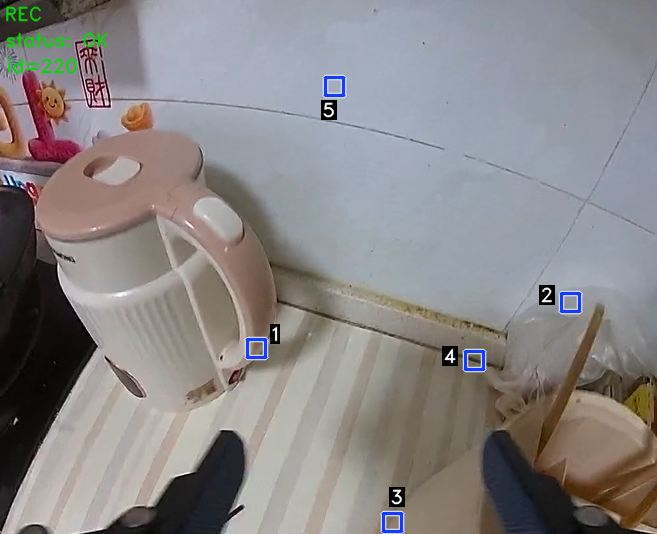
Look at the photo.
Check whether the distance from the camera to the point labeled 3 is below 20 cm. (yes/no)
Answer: No.
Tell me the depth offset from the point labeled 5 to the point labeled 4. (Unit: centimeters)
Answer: 15.2 cm.
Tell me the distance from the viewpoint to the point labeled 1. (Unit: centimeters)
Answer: 30.3 cm.
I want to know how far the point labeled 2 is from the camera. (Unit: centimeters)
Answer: 31.8 cm.
